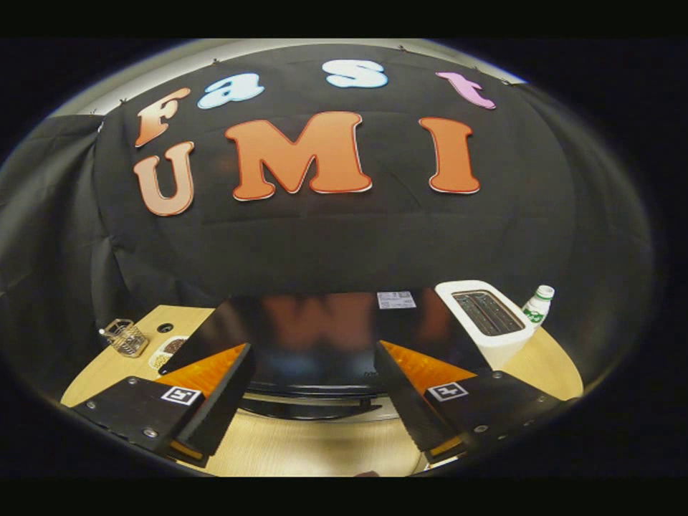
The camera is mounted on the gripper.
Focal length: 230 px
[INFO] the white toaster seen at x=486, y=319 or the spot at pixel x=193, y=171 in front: the white toaster seen at x=486, y=319
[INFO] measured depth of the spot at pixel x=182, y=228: 699 millimeters
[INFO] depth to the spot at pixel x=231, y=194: 653 millimeters
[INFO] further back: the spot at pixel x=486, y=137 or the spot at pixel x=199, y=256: the spot at pixel x=199, y=256
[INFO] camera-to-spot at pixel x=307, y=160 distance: 608 millimeters
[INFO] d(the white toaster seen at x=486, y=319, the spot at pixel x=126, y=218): 1301 millimeters
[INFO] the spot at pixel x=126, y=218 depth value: 691 millimeters
